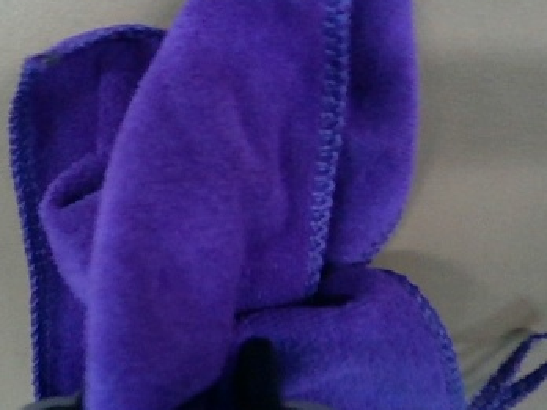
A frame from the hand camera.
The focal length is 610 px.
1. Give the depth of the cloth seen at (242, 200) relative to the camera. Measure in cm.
13.5 centimetres
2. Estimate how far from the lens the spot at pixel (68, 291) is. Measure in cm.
18.0 centimetres
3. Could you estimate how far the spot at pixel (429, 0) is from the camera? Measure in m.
0.162 metres
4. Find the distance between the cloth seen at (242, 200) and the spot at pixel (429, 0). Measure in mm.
77 millimetres
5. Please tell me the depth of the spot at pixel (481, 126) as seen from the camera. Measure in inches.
6.8 inches
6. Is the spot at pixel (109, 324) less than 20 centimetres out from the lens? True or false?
true
